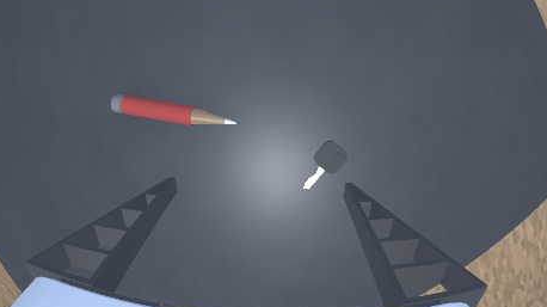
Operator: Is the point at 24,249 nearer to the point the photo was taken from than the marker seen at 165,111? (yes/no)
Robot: No
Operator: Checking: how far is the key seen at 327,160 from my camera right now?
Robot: Looks like 0.264 m.
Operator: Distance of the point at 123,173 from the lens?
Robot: 0.288 m from the camera.
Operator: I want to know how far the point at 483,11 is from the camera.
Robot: Around 0.216 m.
